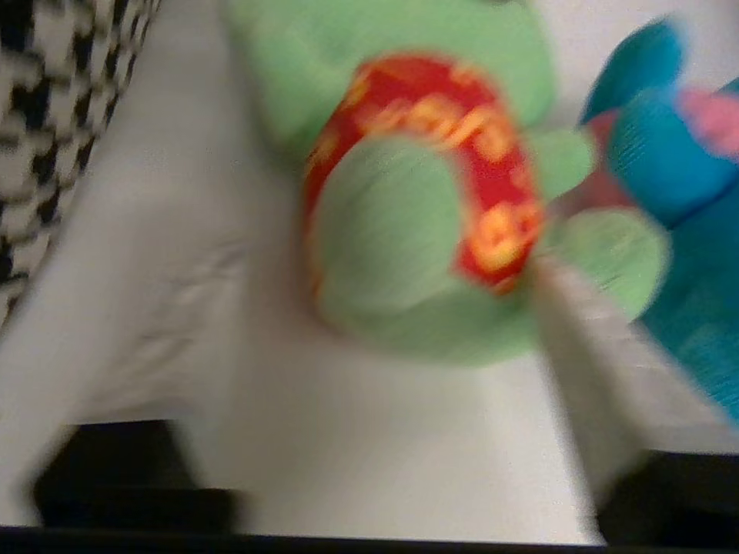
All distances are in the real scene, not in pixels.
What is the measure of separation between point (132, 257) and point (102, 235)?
13 millimetres

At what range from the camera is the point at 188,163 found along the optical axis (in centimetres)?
18.3

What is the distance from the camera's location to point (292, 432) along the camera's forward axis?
5.50 inches

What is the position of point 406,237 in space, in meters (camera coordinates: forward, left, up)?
(0.118, -0.008, 0.009)

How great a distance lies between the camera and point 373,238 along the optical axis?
11.9cm

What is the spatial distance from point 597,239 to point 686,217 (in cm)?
7.2

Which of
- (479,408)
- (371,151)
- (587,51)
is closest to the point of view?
(371,151)

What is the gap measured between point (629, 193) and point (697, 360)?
6.7cm

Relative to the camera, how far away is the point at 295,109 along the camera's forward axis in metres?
0.160

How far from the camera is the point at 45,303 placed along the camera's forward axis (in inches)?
5.43

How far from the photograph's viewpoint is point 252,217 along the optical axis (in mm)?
179

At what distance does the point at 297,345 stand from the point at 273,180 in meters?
0.070

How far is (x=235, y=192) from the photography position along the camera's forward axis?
0.182 metres

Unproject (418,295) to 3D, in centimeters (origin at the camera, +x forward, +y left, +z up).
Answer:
(12.7, -1.2, -0.5)

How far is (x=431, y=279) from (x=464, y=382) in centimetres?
5.7

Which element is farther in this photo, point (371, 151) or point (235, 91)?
point (235, 91)

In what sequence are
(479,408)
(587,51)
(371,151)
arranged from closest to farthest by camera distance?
(371,151) → (479,408) → (587,51)

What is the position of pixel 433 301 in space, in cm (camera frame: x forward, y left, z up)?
(13.2, -1.7, -0.6)

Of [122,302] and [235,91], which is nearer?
[122,302]

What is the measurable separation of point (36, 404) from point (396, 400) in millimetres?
99

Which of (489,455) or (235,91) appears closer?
(489,455)

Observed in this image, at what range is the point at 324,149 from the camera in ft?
0.495

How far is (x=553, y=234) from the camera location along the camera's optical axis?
0.152m
